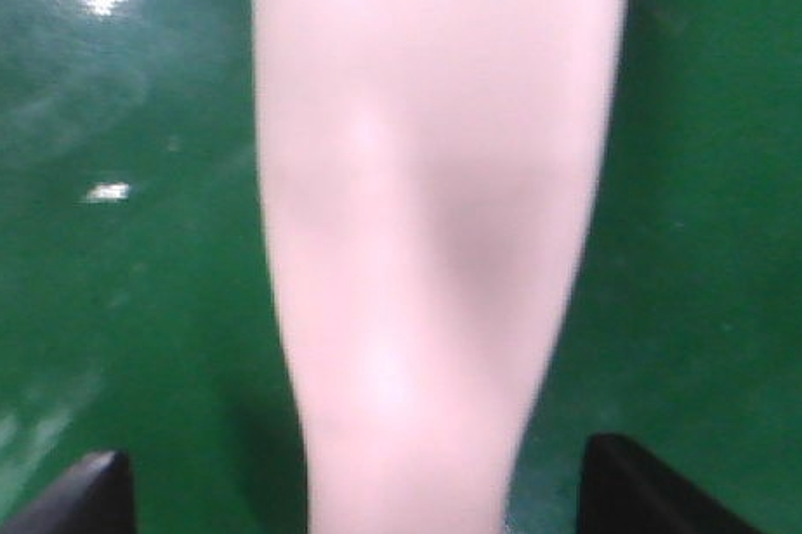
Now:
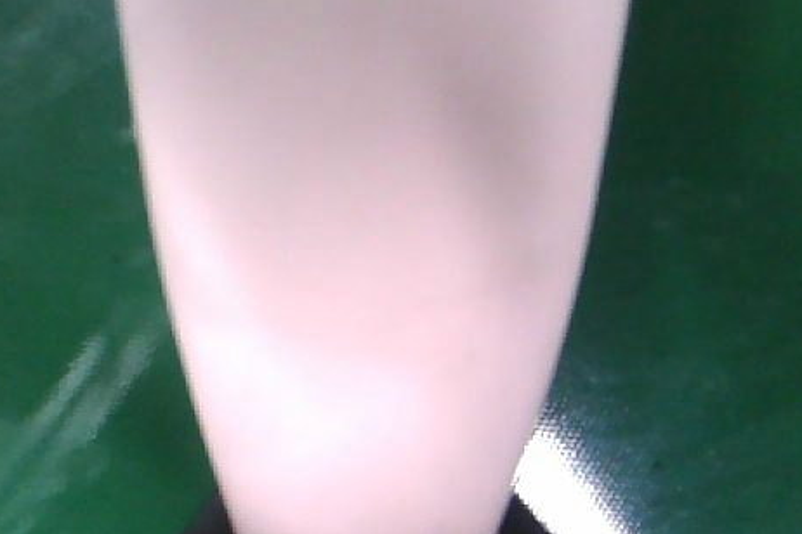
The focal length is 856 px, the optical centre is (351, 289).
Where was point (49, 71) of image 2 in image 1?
[54, 135]
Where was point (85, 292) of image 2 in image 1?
[67, 329]
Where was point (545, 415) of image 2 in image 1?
hidden
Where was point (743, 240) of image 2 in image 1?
[627, 292]
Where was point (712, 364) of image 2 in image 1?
[606, 399]
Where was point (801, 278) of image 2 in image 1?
[673, 325]
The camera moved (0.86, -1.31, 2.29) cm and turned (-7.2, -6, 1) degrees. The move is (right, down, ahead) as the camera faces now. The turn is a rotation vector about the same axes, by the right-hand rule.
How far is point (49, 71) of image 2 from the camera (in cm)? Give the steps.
Match in image 1: (54, 135)
Lens distortion: small
Without the rotation = (54, 135) rotated by (7.2, 6, -1) degrees = (140, 32)
Parallax in x = 140 - 49 = 91 px
Pixels from centre = 140 - 351 = -211 px
Depth = (focal length × move right - pixels from centre × move ahead) / parallax = (856 × 0.86 - (-211) × 2.29) / 91 = (736.16 - (-483.19)) / 91 = 1219.35 / 91 = 13.4 cm
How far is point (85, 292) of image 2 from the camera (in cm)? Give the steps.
Match in image 1: (67, 329)
Lens distortion: small
Without the rotation = (67, 329) rotated by (7.2, 6, -1) degrees = (163, 226)
Parallax in x = 163 - 85 = 78 px
Pixels from centre = 163 - 351 = -188 px
Depth = (focal length × move right - pixels from centre × move ahead) / parallax = (856 × 0.86 - (-188) × 2.29) / 78 = (736.16 - (-430.52)) / 78 = 1166.68 / 78 = 15.0 cm
